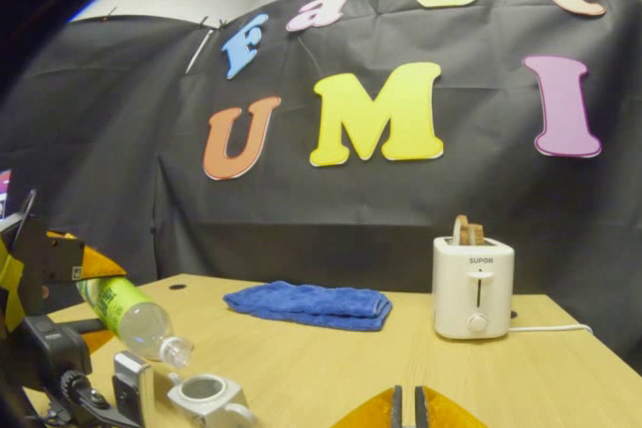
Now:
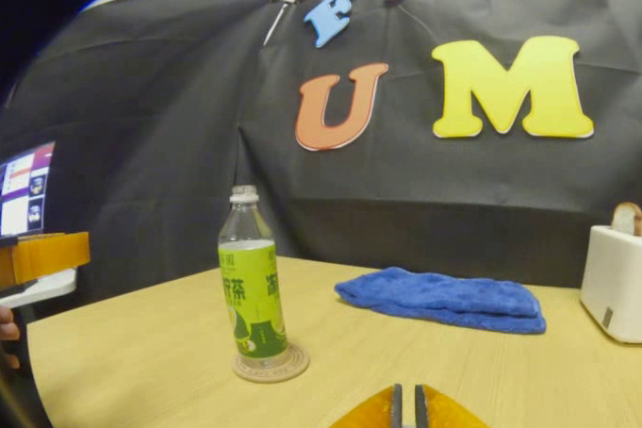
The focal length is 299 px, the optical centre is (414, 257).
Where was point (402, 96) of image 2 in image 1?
[288, 128]
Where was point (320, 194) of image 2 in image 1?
[221, 218]
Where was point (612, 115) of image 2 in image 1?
[462, 134]
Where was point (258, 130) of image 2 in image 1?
[174, 159]
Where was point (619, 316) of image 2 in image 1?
[440, 315]
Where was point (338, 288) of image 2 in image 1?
[226, 298]
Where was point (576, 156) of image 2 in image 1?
[427, 175]
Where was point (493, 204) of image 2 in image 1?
[354, 223]
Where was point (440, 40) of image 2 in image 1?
[323, 73]
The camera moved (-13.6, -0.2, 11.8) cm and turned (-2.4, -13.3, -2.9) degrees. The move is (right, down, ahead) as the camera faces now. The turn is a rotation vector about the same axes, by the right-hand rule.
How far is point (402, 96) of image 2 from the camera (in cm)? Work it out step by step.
In image 1: (288, 128)
Lens distortion: too large to triangulate
Depth: about 64.2 cm
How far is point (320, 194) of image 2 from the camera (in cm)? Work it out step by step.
In image 1: (221, 218)
Lens distortion: too large to triangulate
Depth: about 77.1 cm
